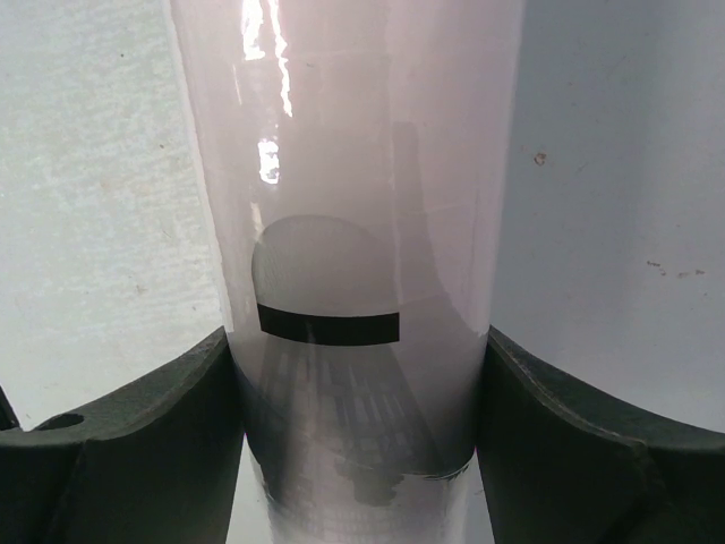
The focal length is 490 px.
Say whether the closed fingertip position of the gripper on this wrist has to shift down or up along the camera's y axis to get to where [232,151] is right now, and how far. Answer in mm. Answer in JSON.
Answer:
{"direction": "up", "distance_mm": 38}

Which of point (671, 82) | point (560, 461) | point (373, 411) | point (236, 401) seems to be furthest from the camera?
point (671, 82)

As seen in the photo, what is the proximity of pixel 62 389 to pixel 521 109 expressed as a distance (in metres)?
0.227

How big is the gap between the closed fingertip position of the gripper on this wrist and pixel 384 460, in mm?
53

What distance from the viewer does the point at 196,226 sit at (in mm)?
188

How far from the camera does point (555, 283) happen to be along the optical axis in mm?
180

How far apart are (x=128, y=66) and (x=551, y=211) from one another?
0.515 feet

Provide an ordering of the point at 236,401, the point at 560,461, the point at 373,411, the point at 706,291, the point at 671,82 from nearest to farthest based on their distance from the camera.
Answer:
the point at 560,461 → the point at 373,411 → the point at 236,401 → the point at 671,82 → the point at 706,291

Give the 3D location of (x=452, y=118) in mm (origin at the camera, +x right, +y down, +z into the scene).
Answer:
(15, -25, 80)

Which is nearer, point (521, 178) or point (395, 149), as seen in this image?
point (395, 149)

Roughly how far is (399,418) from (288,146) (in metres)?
0.057

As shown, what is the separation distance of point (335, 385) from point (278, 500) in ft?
0.133

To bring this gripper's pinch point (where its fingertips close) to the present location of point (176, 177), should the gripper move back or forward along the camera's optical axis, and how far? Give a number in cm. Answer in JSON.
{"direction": "forward", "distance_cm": 3.3}

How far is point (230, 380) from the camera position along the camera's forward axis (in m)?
0.115

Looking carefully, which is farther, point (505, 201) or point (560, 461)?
point (505, 201)

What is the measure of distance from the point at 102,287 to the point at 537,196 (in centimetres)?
17.5

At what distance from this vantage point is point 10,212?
19.5cm

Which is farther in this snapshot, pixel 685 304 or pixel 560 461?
pixel 685 304

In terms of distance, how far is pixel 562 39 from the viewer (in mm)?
153

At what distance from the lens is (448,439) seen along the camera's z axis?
0.109 meters

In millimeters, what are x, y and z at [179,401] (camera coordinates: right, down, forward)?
(-32, 23, 85)

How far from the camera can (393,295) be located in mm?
87

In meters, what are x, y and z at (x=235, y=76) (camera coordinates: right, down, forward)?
(-0.021, -0.032, 0.079)

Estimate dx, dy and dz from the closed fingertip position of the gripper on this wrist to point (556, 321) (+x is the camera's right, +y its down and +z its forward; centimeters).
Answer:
(7.5, 0.2, 3.6)

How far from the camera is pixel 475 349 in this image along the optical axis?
0.359 feet

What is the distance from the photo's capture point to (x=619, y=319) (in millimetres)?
182

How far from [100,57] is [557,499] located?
0.191 m
